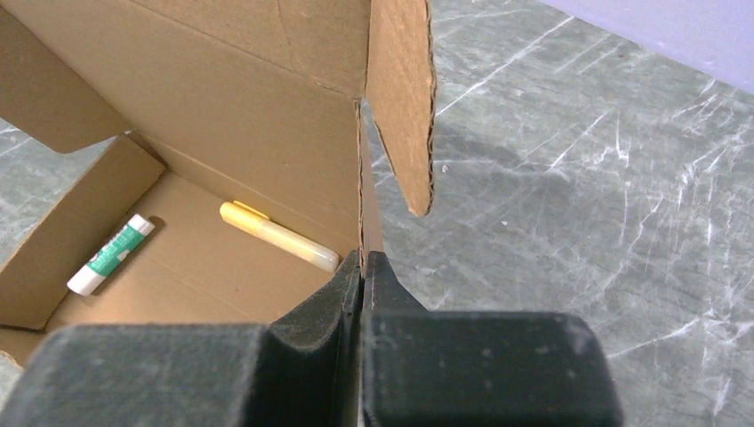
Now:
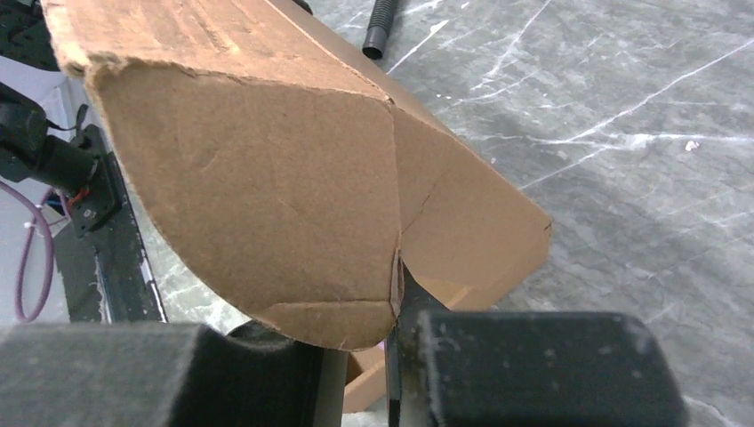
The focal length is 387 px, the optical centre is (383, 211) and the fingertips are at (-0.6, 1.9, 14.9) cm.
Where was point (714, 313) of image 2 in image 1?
[474, 290]
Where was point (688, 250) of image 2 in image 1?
[453, 247]
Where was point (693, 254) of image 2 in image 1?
[457, 250]
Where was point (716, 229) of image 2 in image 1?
[467, 228]
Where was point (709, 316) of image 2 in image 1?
[471, 293]
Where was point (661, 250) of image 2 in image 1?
[437, 250]
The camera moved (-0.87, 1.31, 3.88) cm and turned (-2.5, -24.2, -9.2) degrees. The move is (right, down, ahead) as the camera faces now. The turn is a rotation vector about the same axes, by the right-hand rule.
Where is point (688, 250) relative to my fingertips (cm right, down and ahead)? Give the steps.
In image 1: (453, 247)
Lens distortion: too large to triangulate
Depth ~ 25.6 cm
Right of the camera ~ 20.4 cm
Down from the camera ~ 2.6 cm
Offset = (right, down, depth) - fingertips = (20.4, 2.6, 25.6) - (-0.6, 1.9, 14.9) = (21.0, 0.7, 10.7) cm
Would the fingertips close on that exact spot? no
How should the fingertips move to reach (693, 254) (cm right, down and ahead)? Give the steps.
In image 1: (457, 250)
Lens distortion: too large to triangulate
Depth ~ 25.4 cm
Right of the camera ~ 20.6 cm
Down from the camera ~ 2.9 cm
Offset = (right, down, depth) - fingertips = (20.6, 2.9, 25.4) - (-0.6, 1.9, 14.9) = (21.2, 1.0, 10.5) cm
Would the fingertips close on that exact spot? no
